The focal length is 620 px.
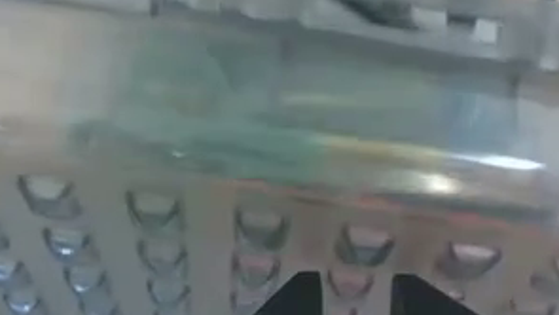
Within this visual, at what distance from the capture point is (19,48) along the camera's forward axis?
0.362 ft

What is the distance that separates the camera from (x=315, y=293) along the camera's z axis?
0.311ft

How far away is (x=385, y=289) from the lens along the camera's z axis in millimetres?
133

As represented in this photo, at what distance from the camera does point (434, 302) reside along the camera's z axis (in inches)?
3.51
